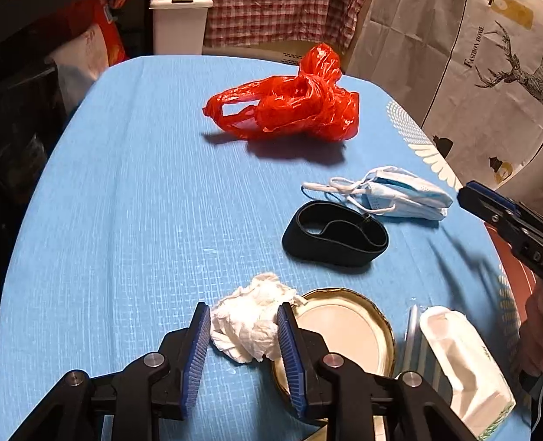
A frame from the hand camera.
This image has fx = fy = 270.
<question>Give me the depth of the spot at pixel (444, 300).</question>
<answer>18.1 cm</answer>
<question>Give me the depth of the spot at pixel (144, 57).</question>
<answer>29.8 cm</answer>
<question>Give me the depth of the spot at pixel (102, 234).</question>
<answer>14.1 cm</answer>
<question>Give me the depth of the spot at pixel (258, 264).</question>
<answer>15.8 cm</answer>
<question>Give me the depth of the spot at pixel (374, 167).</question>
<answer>25.3 cm</answer>
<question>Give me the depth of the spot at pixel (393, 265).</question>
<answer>18.6 cm</answer>
